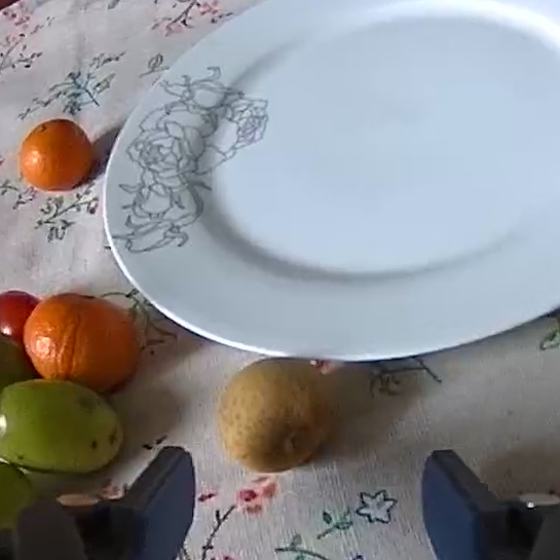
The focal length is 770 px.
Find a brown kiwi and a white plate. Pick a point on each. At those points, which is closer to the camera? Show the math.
Brown kiwi: at (273, 411), depth ~ 17.7 cm
White plate: at (407, 150), depth ~ 24.7 cm
Compare the depths: 17.7 < 24.7
Closer to the camera: brown kiwi
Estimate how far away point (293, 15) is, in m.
0.31
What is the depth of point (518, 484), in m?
0.17
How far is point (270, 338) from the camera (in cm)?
20.0
